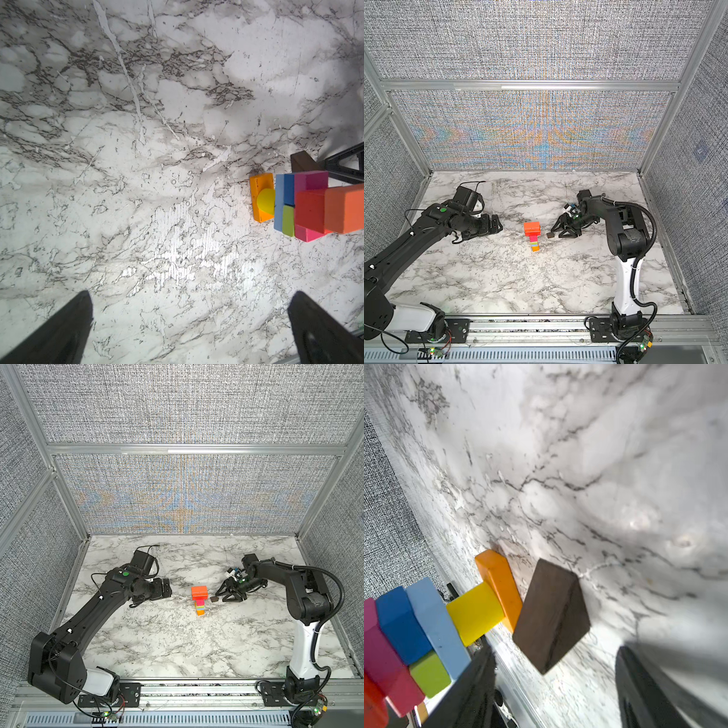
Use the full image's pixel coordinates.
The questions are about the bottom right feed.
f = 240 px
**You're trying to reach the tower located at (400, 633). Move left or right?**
Left, no doubt.

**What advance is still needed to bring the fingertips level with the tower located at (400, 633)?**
Something like 3.0 centimeters.

